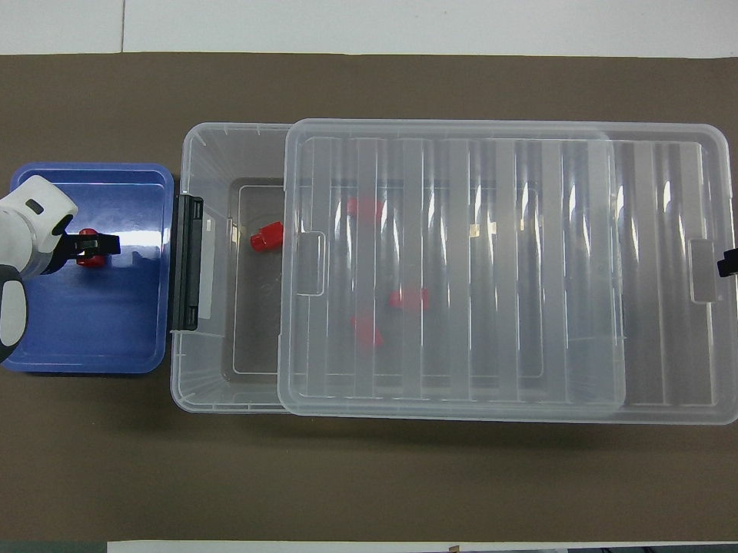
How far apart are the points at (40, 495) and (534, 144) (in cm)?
89.6
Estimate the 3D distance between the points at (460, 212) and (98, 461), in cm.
66.0
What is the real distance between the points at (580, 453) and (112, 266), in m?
0.796
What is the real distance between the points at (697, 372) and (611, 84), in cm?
50.0
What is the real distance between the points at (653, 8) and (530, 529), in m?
0.900
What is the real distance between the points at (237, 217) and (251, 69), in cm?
25.5
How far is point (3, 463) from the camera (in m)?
0.818
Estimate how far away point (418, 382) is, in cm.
66.5
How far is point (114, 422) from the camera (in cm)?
82.6
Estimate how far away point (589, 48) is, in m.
0.905
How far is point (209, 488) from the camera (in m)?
0.818
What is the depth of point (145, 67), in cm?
89.2
